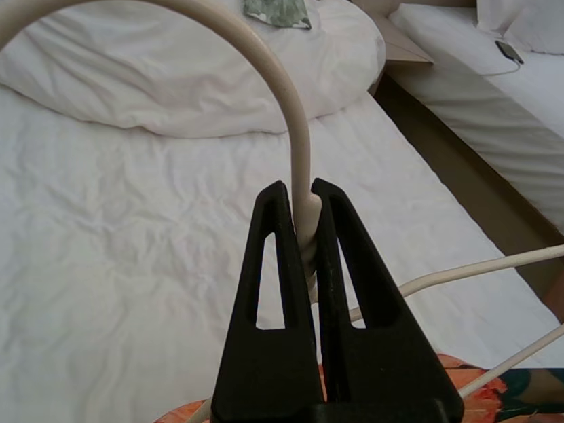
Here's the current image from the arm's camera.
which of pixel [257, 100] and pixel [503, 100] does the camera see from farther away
pixel [503, 100]

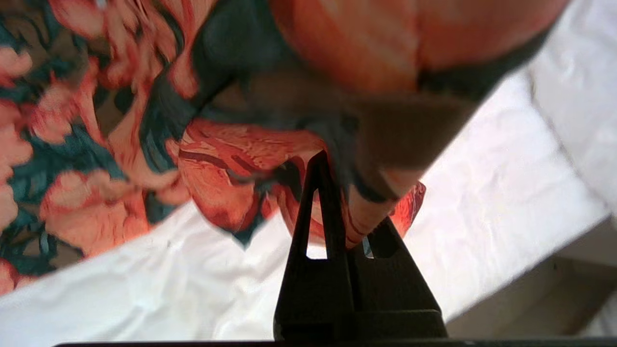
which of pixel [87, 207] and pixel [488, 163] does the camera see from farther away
pixel [488, 163]

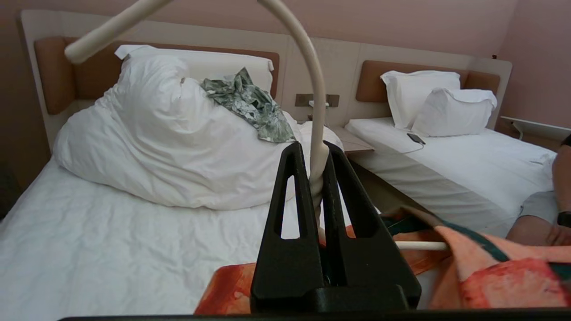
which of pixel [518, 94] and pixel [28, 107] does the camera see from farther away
pixel [518, 94]

